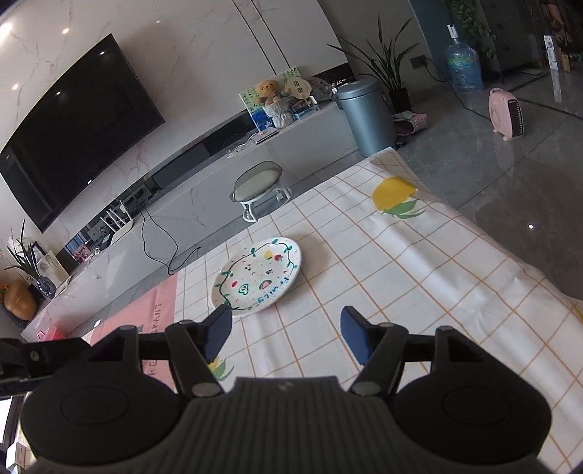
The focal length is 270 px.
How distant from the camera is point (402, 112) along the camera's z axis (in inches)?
54.91

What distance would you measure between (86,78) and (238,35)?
2.938ft

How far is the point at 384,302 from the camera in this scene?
257 millimetres

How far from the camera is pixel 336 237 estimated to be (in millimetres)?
367

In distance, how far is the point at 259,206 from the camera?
1.35m

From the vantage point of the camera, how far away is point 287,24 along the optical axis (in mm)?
1222

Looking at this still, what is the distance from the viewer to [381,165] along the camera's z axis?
478 millimetres

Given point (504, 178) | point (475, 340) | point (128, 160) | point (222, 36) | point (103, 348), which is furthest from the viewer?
point (128, 160)

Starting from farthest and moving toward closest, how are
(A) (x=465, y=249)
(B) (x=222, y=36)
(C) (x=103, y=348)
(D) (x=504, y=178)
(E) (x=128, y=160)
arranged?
(E) (x=128, y=160) > (B) (x=222, y=36) > (D) (x=504, y=178) > (A) (x=465, y=249) > (C) (x=103, y=348)

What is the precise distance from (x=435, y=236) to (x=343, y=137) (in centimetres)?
128.3

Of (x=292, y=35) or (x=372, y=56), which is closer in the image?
(x=292, y=35)

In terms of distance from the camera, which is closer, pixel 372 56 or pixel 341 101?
pixel 341 101

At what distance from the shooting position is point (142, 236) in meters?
1.41

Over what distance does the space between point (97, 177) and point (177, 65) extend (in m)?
0.83

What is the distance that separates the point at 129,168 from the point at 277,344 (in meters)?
1.59

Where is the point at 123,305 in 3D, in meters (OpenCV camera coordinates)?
(-0.991, 0.362, 1.426)

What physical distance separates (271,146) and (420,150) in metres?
0.76

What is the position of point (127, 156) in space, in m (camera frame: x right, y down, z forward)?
(-0.957, -0.539, 1.381)

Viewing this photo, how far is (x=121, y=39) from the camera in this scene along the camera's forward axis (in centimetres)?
100.5

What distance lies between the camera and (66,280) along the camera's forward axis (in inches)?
57.98

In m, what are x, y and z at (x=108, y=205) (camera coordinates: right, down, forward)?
(-1.149, -0.264, 1.481)

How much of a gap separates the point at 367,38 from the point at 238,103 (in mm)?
974

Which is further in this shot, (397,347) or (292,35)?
(292,35)
